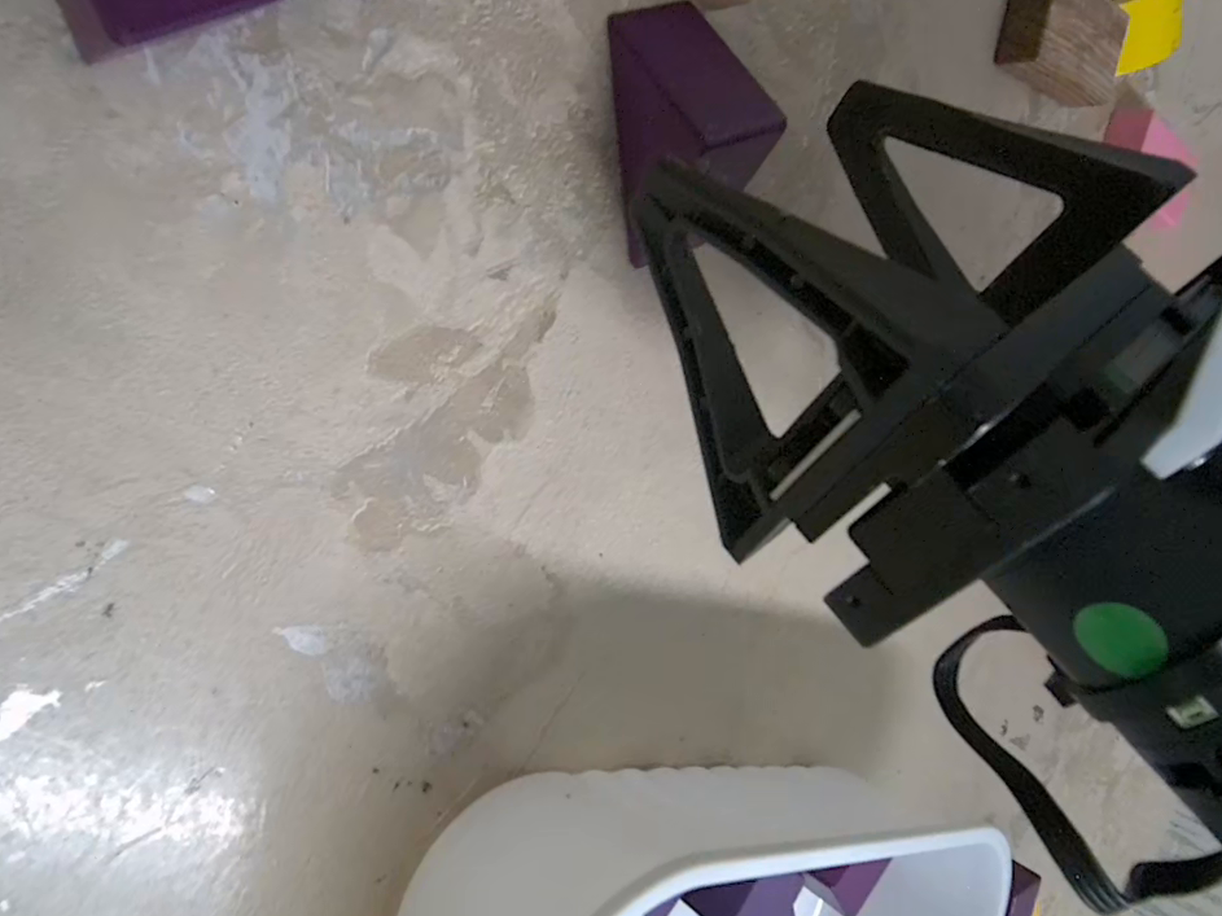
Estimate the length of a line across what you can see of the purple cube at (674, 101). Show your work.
Physical size ≈ 3.7 cm
Edges: (615, 113), (759, 85)
Size in the image = √((759 - 615)² + (113 - 85)²) = 147 px
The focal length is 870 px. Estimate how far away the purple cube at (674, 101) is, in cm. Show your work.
Depth = focal length × physical size / size in the image = 870 × 3.7 / 147 = 21.9 cm
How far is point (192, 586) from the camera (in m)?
0.178
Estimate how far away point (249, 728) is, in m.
0.193
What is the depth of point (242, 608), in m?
0.186
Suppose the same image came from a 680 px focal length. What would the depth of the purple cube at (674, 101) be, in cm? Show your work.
Depth = focal length × physical size / size in the image = 680 × 3.7 / 147 = 17.1 cm
